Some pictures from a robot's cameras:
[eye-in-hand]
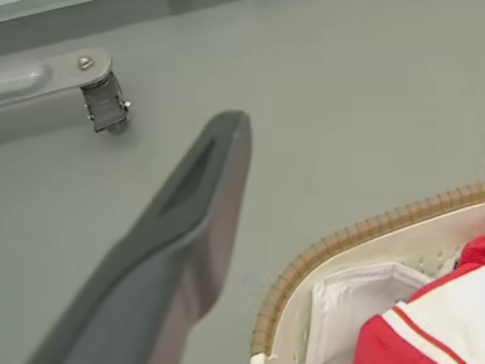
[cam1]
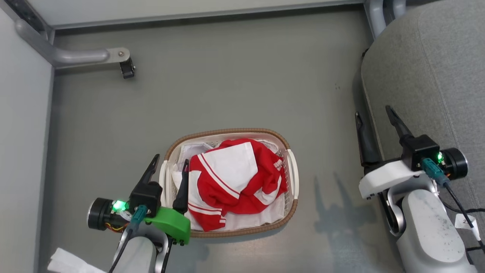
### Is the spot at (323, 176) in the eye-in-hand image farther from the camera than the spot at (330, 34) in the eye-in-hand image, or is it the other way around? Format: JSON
{"estimate": "spot at (330, 34) in the eye-in-hand image"}

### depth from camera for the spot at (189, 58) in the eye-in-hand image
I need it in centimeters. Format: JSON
{"estimate_cm": 70.0}

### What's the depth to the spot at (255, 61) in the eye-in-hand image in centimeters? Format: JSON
{"estimate_cm": 67.6}

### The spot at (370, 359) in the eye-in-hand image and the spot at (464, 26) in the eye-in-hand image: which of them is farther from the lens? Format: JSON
{"estimate": "spot at (464, 26) in the eye-in-hand image"}

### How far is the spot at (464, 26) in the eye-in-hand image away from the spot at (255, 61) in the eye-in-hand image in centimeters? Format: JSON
{"estimate_cm": 23.4}

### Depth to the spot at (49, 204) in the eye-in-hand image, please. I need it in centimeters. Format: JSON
{"estimate_cm": 63.1}

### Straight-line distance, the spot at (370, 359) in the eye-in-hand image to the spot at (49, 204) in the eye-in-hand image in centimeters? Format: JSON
{"estimate_cm": 38.1}

